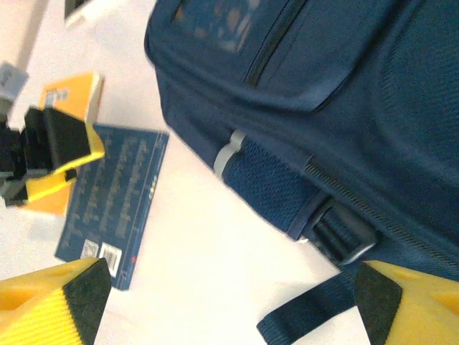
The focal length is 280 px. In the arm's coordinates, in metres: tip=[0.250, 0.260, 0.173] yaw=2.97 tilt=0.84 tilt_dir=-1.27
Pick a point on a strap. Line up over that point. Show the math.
Strap: at (289, 323)
Going straight down, the gripper lands at: (318, 259)
Error right in the picture ~ -0.020 m
Error up in the picture ~ -0.044 m
Picture right, in the arm's axes = (cos(yaw), sin(yaw)) = (cos(2.97), sin(2.97)) = (-0.985, 0.171)
Picture up, in the arm's axes = (-sin(yaw), cos(yaw)) = (-0.171, -0.985)
Move = error right * picture right + error up * picture up = -0.020 * (-0.985, 0.171) + (-0.044) * (-0.171, -0.985) = (0.027, 0.040) m
Goal = tip + move = (0.250, 0.260) + (0.027, 0.040) = (0.277, 0.300) m
Length of the move = sqrt(0.027**2 + 0.040**2) = 0.048 m
Lined up before the move (within 0.02 m)? 0.048 >= 0.02, so no
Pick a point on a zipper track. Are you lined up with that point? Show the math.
Zipper track: at (396, 230)
Going straight down, the gripper lands at: (318, 259)
Error right in the picture ~ 0.053 m
Error up in the picture ~ 0.017 m
Picture right, in the arm's axes = (cos(yaw), sin(yaw)) = (cos(2.97), sin(2.97)) = (-0.985, 0.171)
Picture up, in the arm's axes = (-sin(yaw), cos(yaw)) = (-0.171, -0.985)
Move = error right * picture right + error up * picture up = 0.053 * (-0.985, 0.171) + 0.017 * (-0.171, -0.985) = (-0.055, -0.008) m
Goal = tip + move = (0.250, 0.260) + (-0.055, -0.008) = (0.195, 0.252) m
Length of the move = sqrt((-0.055)**2 + (-0.008)**2) = 0.056 m
Lined up (within 0.02 m)? 0.056 >= 0.02, so no
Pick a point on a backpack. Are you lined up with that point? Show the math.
Backpack: at (319, 106)
Going straight down, the gripper lands at: (318, 259)
Error right in the picture ~ 0.026 m
Error up in the picture ~ 0.081 m
Picture right, in the arm's axes = (cos(yaw), sin(yaw)) = (cos(2.97), sin(2.97)) = (-0.985, 0.171)
Picture up, in the arm's axes = (-sin(yaw), cos(yaw)) = (-0.171, -0.985)
Move = error right * picture right + error up * picture up = 0.026 * (-0.985, 0.171) + 0.081 * (-0.171, -0.985) = (-0.039, -0.075) m
Goal = tip + move = (0.250, 0.260) + (-0.039, -0.075) = (0.211, 0.185) m
Length of the move = sqrt((-0.039)**2 + (-0.075)**2) = 0.085 m
Lined up (within 0.02 m)? 0.085 >= 0.02, so no
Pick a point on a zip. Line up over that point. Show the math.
Zip: at (259, 66)
Going straight down, the gripper lands at: (318, 259)
Error right in the picture ~ -0.005 m
Error up in the picture ~ 0.109 m
Picture right, in the arm's axes = (cos(yaw), sin(yaw)) = (cos(2.97), sin(2.97)) = (-0.985, 0.171)
Picture up, in the arm's axes = (-sin(yaw), cos(yaw)) = (-0.171, -0.985)
Move = error right * picture right + error up * picture up = -0.005 * (-0.985, 0.171) + 0.109 * (-0.171, -0.985) = (-0.014, -0.108) m
Goal = tip + move = (0.250, 0.260) + (-0.014, -0.108) = (0.236, 0.152) m
Length of the move = sqrt((-0.014)**2 + (-0.108)**2) = 0.109 m
Lined up before the move (within 0.02 m)? 0.109 >= 0.02, so no
